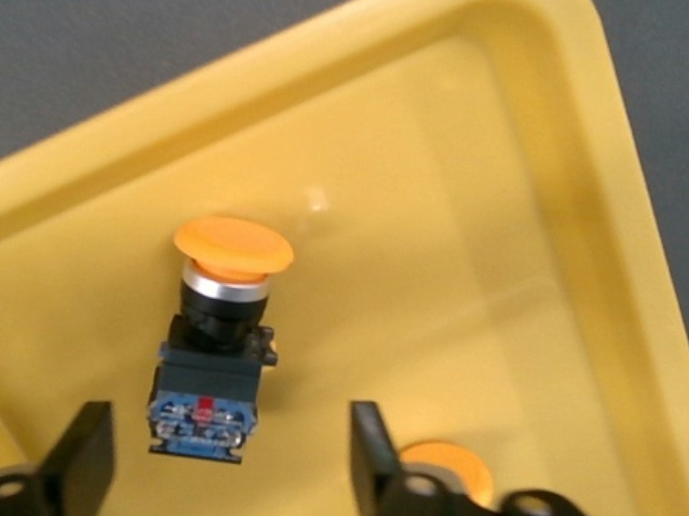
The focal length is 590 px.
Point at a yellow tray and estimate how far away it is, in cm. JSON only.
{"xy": [431, 133], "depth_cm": 21.0}
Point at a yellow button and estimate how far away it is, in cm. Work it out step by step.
Position in the image: (233, 248)
Endpoints: (175, 243), (293, 256)
Size in pixels = √((293 − 175)² + (256 − 243)²) = 119 px
Physical size ≈ 3.6 cm
Distance = focal length × physical size / size in pixels = 590 × 3.6 / 119 = 17.8 cm
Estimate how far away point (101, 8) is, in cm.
19.6
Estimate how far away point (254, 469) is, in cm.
23.6
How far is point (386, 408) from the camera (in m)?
0.234
